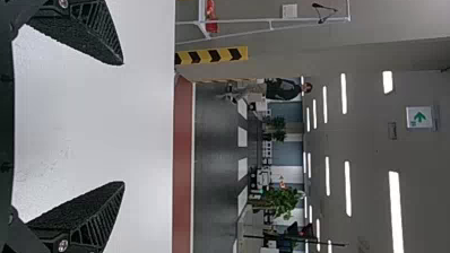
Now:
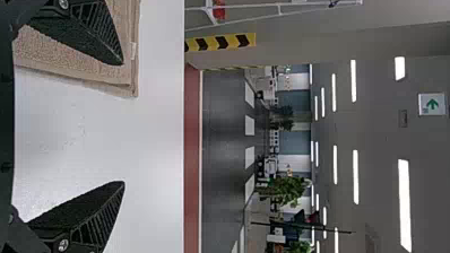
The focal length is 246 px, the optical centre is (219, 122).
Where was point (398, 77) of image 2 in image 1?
[386, 90]
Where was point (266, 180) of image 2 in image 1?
[259, 191]
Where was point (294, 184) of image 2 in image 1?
[287, 196]
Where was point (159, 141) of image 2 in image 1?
[146, 163]
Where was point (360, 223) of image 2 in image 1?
[353, 235]
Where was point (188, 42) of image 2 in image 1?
[180, 54]
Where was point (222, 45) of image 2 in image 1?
[214, 58]
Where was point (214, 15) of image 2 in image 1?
[206, 29]
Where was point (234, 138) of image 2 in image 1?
[227, 149]
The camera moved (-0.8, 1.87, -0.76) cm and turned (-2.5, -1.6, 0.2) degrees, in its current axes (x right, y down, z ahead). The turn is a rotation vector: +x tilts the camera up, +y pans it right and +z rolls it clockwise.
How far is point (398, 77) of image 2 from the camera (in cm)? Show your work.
In image 1: (386, 90)
Lens distortion: small
Corrected for the turn = (386, 90) rotated by (2.5, 1.6, -0.2) degrees = (397, 78)
Parallax in x = 397 − 398 = -1 px, too small to triangulate
Depth by eye ≈ 360.7 cm
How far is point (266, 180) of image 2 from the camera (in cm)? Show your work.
In image 1: (259, 191)
Lens distortion: small
Corrected for the turn = (259, 191) rotated by (2.5, 1.6, -0.2) degrees = (266, 180)
Parallax in x = 266 − 266 = 0 px, too small to triangulate
Depth by eye ≈ 919.5 cm
